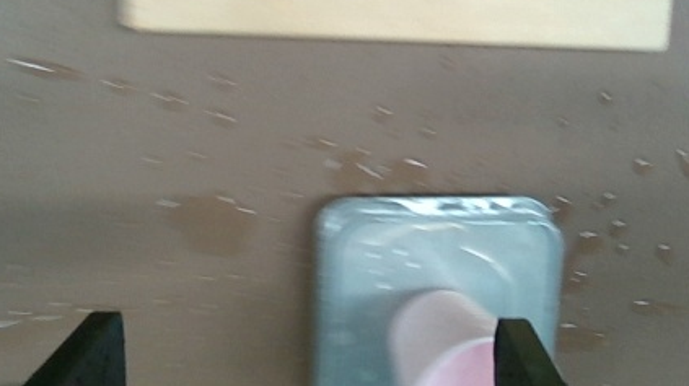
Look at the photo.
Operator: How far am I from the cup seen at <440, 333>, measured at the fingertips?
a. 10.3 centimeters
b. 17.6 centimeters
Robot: b
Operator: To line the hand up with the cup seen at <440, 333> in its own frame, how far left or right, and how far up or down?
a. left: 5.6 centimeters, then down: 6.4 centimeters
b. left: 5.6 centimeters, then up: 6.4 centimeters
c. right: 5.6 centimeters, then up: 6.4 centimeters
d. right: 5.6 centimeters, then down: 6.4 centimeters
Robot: d
